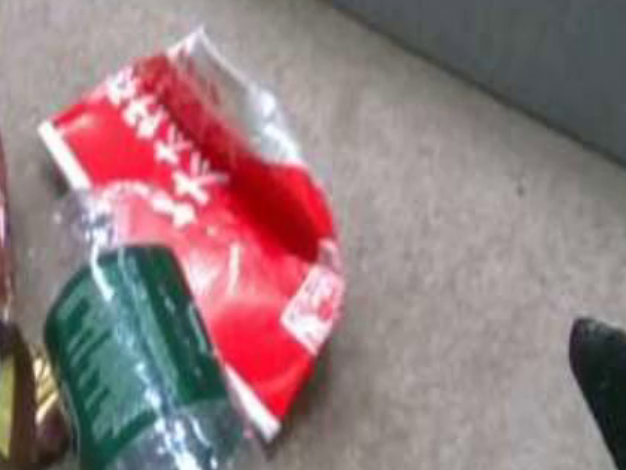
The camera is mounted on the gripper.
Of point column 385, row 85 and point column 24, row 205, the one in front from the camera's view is point column 24, row 205.
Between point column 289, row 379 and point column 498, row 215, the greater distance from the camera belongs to point column 498, row 215.
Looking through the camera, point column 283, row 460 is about 30.1 centimetres away.
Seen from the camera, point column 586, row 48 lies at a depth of 42.7 centimetres.
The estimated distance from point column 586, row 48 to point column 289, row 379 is 23.5 centimetres.
